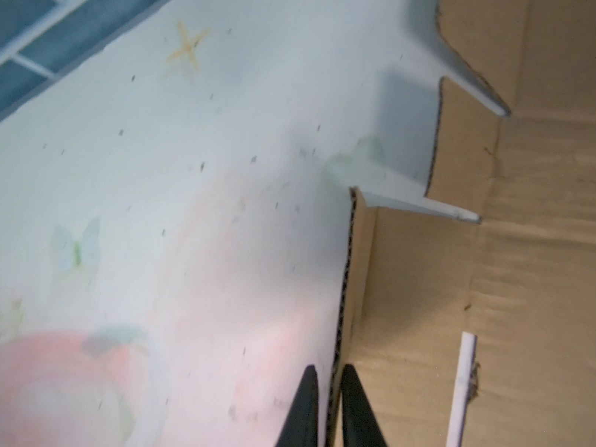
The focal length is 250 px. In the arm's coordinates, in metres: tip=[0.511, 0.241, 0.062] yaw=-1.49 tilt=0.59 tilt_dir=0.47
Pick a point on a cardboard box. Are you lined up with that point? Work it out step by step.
Cardboard box: at (557, 280)
Where the gripper would land: (340, 346)
Error right in the picture ≈ 0.101 m
Error up in the picture ≈ 0.032 m
Picture right, in the arm's axes = (cos(yaw), sin(yaw)) = (cos(-1.49), sin(-1.49)) = (0.081, -0.997)
Picture up, in the arm's axes = (-sin(yaw), cos(yaw)) = (0.997, 0.081)
Move = error right × picture right + error up × picture up = 0.101 × (0.081, -0.997) + 0.032 × (0.997, 0.081) = (0.040, -0.098) m
New position = tip + move = (0.511, 0.241) + (0.040, -0.098) = (0.551, 0.143) m
Distance to move = √(0.040² + (-0.098)²) = 0.106 m
Lined up (within 0.02 m)? 0.106 ≥ 0.02, so no
